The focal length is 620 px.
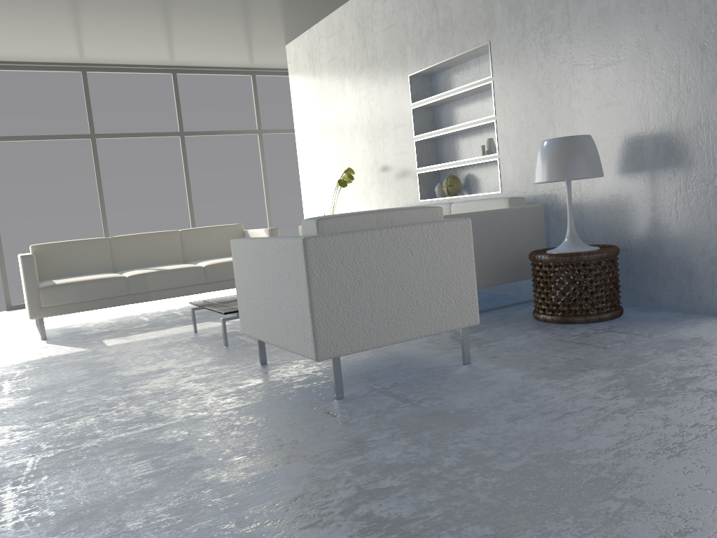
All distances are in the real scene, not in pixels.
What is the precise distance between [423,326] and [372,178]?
3.29 meters

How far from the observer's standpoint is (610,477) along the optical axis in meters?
1.43

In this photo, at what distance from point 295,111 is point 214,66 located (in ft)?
4.38

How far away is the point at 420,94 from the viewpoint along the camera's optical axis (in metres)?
4.90

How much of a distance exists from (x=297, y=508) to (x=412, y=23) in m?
4.13

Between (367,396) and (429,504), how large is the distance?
2.81 ft

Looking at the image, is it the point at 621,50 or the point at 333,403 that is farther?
the point at 621,50

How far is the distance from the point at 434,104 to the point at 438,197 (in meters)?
0.71

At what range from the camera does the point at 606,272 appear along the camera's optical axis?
307 centimetres

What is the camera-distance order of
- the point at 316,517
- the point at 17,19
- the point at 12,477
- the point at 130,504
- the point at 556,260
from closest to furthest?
1. the point at 316,517
2. the point at 130,504
3. the point at 12,477
4. the point at 556,260
5. the point at 17,19

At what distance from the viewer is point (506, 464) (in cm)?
156

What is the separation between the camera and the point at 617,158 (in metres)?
3.33

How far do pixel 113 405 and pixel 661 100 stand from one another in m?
2.89

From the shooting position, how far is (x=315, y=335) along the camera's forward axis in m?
2.16

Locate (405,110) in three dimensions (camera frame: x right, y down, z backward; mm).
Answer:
(371, -1265, -4953)

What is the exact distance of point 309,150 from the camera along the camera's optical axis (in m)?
6.52

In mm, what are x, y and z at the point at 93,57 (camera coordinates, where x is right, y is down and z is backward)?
(-2729, -2181, -6393)

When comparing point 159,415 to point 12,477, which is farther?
point 159,415

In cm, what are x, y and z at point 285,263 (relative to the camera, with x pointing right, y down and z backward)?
(-27, -2, -229)

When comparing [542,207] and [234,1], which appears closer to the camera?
[542,207]

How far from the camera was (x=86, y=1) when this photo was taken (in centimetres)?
487

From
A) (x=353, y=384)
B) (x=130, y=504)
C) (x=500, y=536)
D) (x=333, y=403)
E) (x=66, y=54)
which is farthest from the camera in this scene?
(x=66, y=54)

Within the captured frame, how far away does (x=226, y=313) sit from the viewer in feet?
11.0
